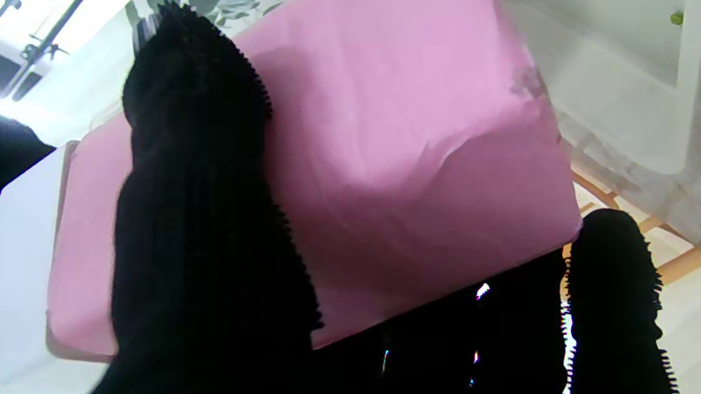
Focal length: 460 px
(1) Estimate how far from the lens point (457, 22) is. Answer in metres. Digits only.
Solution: 0.077
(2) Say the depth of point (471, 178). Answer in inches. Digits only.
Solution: 2.8
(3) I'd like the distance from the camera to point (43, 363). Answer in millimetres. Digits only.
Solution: 96
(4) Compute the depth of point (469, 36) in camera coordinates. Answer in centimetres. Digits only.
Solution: 7.5
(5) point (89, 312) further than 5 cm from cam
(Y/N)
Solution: Y.
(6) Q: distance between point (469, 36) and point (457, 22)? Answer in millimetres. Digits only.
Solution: 4
